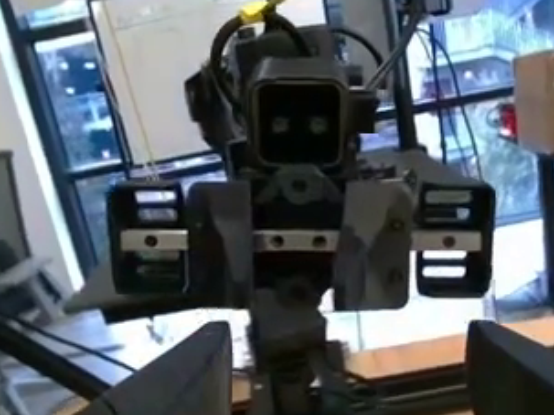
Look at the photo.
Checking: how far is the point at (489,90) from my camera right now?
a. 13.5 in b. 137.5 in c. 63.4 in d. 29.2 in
b.
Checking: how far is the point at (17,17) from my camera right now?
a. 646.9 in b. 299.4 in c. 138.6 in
c.
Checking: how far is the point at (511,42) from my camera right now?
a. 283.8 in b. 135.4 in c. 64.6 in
b.
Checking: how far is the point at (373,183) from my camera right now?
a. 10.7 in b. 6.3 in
a.
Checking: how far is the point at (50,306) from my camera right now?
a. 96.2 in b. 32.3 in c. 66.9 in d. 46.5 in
a.
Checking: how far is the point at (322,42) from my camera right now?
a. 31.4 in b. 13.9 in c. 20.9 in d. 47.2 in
b.
